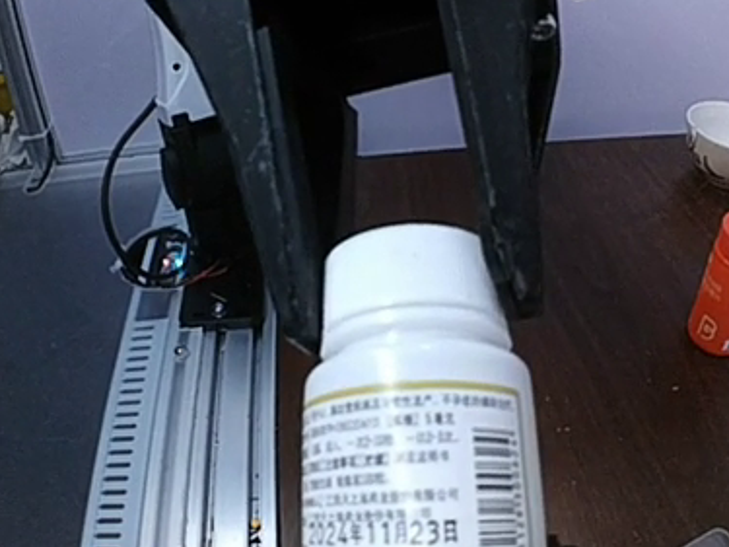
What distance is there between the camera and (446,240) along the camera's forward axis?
0.307 ft

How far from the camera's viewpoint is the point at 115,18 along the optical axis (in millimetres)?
651

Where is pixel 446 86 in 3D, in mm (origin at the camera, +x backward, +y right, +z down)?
(-710, 90, -207)

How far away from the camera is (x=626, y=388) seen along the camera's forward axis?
1.476ft

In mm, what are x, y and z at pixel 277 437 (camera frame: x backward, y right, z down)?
(-443, -61, 112)

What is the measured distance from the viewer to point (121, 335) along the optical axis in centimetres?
51.8

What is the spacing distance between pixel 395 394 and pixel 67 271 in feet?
1.894

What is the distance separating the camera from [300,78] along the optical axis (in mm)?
122

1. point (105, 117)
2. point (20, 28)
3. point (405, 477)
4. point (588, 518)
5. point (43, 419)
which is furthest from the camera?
point (105, 117)

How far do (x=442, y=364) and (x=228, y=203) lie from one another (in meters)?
0.465

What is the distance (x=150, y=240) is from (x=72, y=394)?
0.189 meters

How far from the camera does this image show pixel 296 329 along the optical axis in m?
0.101

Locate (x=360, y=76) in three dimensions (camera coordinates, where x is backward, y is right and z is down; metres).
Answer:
(-0.155, -0.001, -0.047)

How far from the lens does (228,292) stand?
1.768ft

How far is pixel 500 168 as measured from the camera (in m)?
0.093

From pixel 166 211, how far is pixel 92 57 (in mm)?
208

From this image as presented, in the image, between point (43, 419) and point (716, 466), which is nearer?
point (716, 466)

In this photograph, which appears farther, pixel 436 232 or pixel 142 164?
pixel 142 164

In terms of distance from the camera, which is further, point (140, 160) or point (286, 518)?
point (140, 160)

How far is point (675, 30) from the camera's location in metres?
0.702

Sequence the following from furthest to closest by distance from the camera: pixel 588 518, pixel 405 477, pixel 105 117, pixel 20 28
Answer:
pixel 105 117 > pixel 20 28 > pixel 588 518 > pixel 405 477

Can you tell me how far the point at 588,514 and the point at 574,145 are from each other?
1.517ft

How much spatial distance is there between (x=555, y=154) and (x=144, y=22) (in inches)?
18.79
